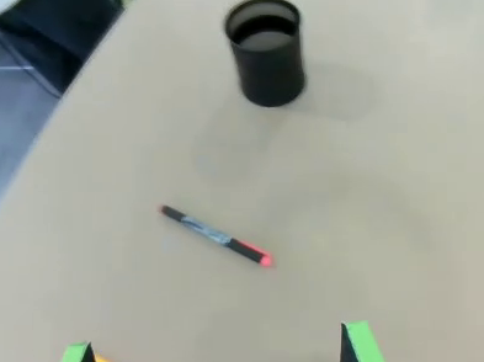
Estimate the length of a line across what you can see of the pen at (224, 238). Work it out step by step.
Real size ≈ 13.6 cm
Endpoints: (161, 207), (271, 262)
Apparent size = sqrt((271 - 161)^2 + (262 - 207)^2) = 123 px
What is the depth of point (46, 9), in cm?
101.7
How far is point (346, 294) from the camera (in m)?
0.422
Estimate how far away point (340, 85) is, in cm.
50.5
